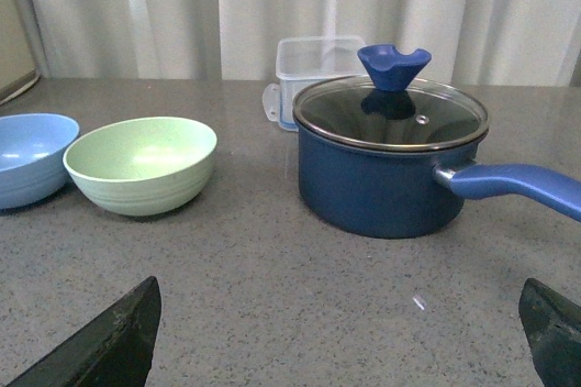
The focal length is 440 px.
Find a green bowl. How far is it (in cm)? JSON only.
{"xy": [143, 166], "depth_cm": 44.9}
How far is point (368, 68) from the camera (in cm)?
36.2
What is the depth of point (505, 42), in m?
0.72
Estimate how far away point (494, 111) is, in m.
0.63
